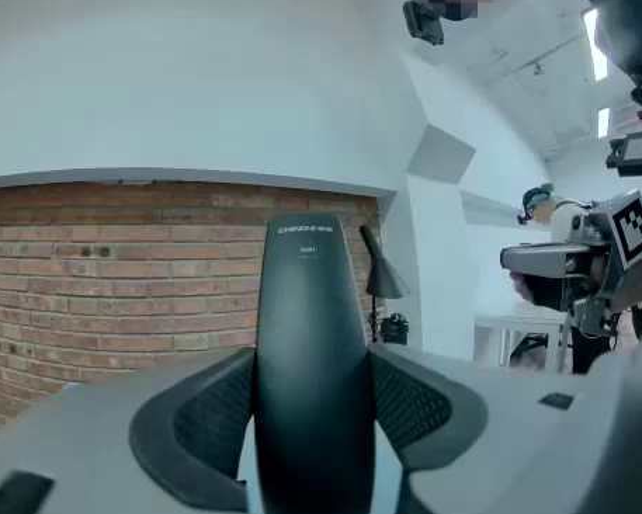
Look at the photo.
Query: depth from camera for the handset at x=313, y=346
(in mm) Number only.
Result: 102
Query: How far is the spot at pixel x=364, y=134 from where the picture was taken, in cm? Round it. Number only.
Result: 80
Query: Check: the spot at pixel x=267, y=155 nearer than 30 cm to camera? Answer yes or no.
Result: no
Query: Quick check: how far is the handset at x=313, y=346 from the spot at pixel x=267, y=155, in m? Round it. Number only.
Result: 0.64
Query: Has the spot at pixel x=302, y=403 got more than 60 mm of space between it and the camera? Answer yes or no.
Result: yes
